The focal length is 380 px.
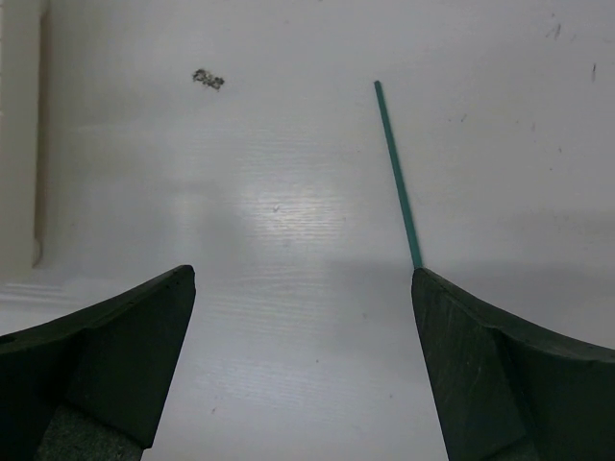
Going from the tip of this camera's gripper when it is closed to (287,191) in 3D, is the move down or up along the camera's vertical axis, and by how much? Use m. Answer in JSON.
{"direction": "up", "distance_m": 0.048}

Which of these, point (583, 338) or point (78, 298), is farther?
point (78, 298)

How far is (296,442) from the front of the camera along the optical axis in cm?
29.4

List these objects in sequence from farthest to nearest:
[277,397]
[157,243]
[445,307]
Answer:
[157,243] > [277,397] > [445,307]

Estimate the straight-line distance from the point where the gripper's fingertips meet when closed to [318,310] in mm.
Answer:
149

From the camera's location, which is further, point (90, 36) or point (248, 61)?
point (90, 36)

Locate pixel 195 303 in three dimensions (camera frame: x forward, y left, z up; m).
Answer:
(0.314, 0.100, -0.063)

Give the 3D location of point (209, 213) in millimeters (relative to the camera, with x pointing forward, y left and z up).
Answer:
(311, 88, 12)

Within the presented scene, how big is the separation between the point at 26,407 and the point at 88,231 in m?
0.31

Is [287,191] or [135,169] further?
[135,169]

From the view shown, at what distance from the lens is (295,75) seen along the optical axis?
297mm

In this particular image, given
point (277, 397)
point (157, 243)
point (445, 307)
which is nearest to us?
point (445, 307)

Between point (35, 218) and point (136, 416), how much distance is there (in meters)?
0.33

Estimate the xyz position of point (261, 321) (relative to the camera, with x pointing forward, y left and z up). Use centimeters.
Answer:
(30.1, 4.3, -7.5)

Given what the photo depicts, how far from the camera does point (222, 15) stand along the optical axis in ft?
1.02

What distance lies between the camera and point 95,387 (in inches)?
3.30

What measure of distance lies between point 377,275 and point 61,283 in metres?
0.29

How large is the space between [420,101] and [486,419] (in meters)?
0.24

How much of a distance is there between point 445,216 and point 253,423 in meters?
0.22

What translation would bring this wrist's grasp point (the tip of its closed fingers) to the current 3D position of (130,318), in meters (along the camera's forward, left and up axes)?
(-0.051, 0.043, -0.005)

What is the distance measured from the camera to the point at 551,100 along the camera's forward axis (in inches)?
10.16

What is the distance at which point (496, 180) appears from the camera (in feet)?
0.87

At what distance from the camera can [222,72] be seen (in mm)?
311

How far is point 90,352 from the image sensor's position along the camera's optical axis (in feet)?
0.27

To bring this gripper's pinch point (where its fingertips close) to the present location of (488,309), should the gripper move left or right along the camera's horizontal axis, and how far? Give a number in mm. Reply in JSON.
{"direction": "right", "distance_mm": 51}

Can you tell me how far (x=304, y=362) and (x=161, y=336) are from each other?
19.2 cm

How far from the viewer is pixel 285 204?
0.977ft
